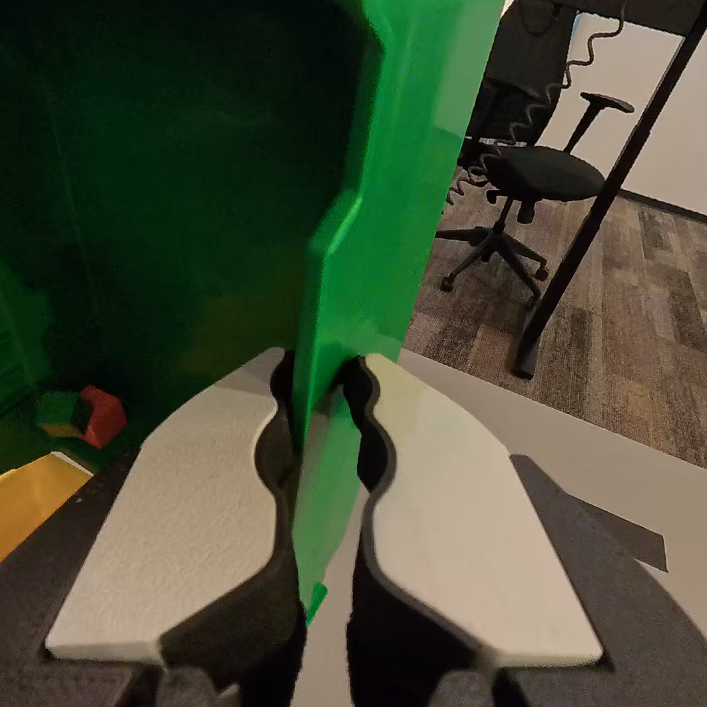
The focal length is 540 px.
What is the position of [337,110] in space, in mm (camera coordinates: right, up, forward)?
(-6, 71, 165)

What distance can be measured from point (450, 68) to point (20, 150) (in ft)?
0.654

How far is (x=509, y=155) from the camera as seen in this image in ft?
7.226

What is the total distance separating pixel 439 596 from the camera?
0.221 ft

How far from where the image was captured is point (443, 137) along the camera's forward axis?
0.129 meters

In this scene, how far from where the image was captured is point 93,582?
0.066 meters

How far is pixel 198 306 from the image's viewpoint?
0.237 meters

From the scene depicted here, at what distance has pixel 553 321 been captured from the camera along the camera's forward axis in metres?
2.439

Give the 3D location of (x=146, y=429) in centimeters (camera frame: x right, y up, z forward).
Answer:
(-11.9, -4.4, 29.5)

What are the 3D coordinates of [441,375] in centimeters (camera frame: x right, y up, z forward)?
(11.0, -3.1, 69.4)

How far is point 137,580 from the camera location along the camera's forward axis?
0.066 m

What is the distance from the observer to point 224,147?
0.629 ft

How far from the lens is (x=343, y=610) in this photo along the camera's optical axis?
0.404 metres
